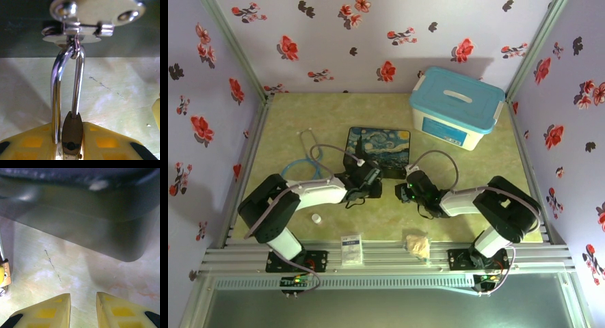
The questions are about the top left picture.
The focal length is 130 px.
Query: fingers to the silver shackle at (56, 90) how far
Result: 4.4 centimeters away.
